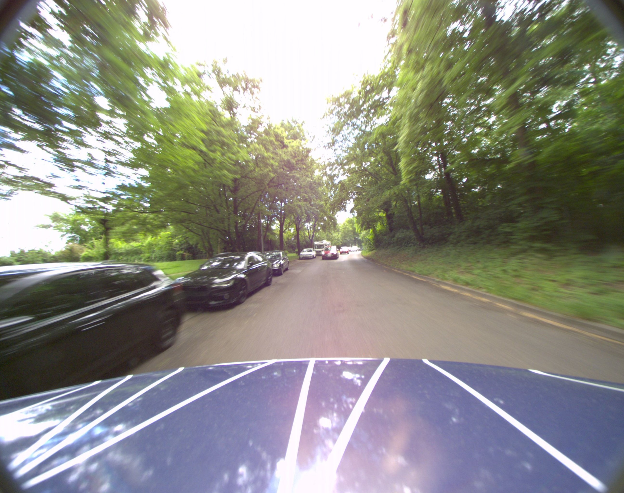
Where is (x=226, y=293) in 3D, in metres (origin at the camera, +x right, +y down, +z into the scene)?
(-2.26, 1.16, 5.70)

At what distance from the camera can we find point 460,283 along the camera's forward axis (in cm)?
711

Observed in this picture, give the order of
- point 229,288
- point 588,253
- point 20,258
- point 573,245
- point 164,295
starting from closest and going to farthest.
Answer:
point 164,295, point 229,288, point 588,253, point 573,245, point 20,258

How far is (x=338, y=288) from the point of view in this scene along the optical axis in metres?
8.37

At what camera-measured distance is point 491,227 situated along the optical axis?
1150cm

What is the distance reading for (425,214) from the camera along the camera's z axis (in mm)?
18637

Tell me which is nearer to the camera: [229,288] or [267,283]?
[229,288]

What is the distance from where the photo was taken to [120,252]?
36095mm

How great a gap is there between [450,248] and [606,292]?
8.47 meters

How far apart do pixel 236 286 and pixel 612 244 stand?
1204 cm

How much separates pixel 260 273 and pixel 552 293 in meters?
7.93

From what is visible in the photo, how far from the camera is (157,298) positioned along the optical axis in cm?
346

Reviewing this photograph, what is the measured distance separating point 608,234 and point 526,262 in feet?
10.8

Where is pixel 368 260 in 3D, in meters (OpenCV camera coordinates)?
(5.44, 1.16, 21.41)

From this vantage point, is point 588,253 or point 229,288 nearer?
point 229,288

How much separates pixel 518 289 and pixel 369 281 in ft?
16.0

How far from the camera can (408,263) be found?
13585 millimetres

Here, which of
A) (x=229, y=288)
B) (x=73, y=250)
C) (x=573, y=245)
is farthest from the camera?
(x=73, y=250)

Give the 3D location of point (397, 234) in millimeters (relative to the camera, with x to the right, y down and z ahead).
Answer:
(8277, -1371, 21443)

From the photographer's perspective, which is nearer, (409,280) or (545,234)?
(545,234)

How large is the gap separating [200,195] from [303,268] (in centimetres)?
878

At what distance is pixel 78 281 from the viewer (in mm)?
2502

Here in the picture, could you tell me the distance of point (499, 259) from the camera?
8.13m
